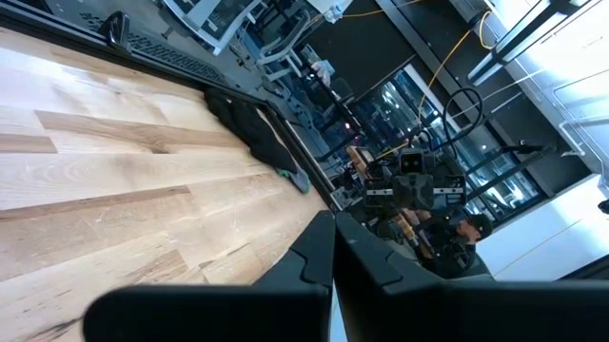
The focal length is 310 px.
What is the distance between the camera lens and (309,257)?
0.069m

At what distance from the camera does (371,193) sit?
59.6cm

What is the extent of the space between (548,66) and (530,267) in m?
1.813

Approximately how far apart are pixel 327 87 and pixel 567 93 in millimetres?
2170

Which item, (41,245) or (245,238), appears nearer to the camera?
(41,245)

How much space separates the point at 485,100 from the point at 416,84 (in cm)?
75.6

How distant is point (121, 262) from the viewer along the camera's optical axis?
22.6 cm

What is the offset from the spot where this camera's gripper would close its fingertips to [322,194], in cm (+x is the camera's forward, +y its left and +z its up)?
(63.1, -2.6, -3.0)

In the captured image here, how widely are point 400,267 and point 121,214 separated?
255mm

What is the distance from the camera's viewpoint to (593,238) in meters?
2.615

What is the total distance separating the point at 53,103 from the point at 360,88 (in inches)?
90.96

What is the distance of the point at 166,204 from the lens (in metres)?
0.301

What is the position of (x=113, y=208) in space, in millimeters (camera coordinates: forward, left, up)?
(249, 158, -28)

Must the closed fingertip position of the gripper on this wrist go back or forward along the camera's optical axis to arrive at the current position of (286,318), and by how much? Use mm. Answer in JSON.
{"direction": "back", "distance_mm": 74}

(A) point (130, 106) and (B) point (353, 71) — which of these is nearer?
(A) point (130, 106)

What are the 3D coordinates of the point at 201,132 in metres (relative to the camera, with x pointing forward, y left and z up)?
(0.447, 0.154, 0.060)

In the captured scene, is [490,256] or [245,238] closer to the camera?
[245,238]

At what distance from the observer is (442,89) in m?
2.862

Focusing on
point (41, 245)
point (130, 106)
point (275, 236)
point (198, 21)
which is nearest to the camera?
point (41, 245)

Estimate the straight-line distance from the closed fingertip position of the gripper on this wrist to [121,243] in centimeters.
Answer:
20.1

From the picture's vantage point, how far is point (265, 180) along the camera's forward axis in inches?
20.53

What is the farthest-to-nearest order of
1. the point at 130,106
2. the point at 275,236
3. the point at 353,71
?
1. the point at 353,71
2. the point at 275,236
3. the point at 130,106

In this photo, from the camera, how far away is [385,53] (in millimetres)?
2367

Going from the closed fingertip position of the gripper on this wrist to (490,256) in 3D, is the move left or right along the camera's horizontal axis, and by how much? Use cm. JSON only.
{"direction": "right", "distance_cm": 168.9}

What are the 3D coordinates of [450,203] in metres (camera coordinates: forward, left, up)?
(0.559, -0.261, -0.054)

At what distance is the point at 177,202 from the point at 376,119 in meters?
2.707

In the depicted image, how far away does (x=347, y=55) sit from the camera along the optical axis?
2427 mm
